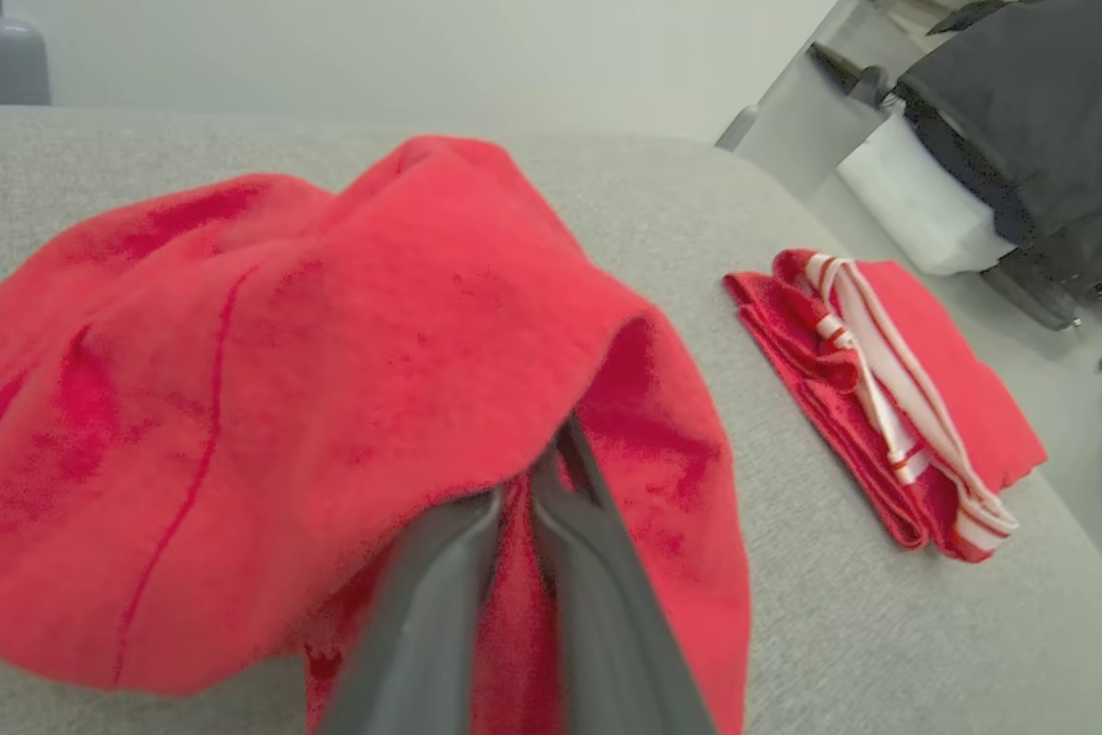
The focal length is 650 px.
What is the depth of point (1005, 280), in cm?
159.9
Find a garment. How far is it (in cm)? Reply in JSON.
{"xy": [912, 408], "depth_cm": 33.2}
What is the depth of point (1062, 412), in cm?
137.1
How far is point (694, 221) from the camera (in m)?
0.417
